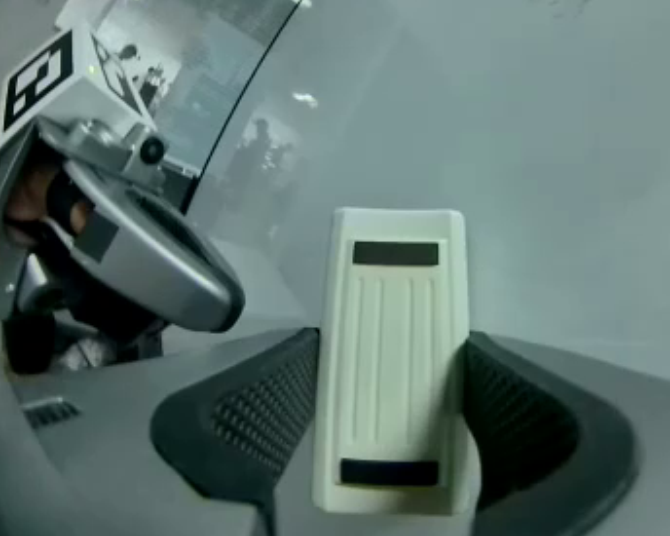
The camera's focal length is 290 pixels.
Query: Is point (546, 92) more in the foreground than point (271, 219)?
Result: yes
Query: Need depth of point (425, 425) from the camera. Report lengths in m.
Result: around 0.114 meters
Query: What's the range from the camera to the eraser at pixel (394, 351)? Report lengths in m.
Result: around 0.117 meters
Query: How far away does point (526, 283) sit from the point where this was shot? Report lengths in m.
Result: around 0.106 meters
Query: How far is the eraser at pixel (394, 351) from point (425, 425)? Report lengths in m.
Result: around 0.033 meters
Query: What's the distance to point (470, 381) from the camera position? Report lengths in m.
Result: around 0.108 meters
Query: What's the spatial distance between point (546, 92) and point (526, 283)? Report lengths in m.
Result: around 0.095 meters
